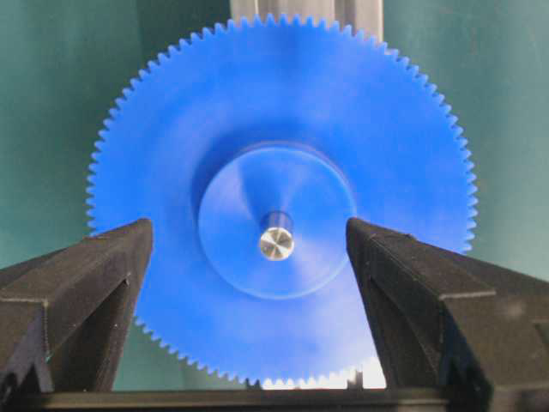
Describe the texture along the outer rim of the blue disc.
The rim is lined with many small, evenly spaced teeth.
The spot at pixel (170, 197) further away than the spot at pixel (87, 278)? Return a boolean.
true
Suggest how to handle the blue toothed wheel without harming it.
Grip it gently, avoiding the teeth.
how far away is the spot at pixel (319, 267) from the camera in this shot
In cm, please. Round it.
21
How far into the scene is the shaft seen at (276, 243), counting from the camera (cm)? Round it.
19
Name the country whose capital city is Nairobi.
Nairobi is the capital of Kenya.
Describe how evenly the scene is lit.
The scene is fairly well lit, with a bright patch near the bottom edge and darker gripper fingers.
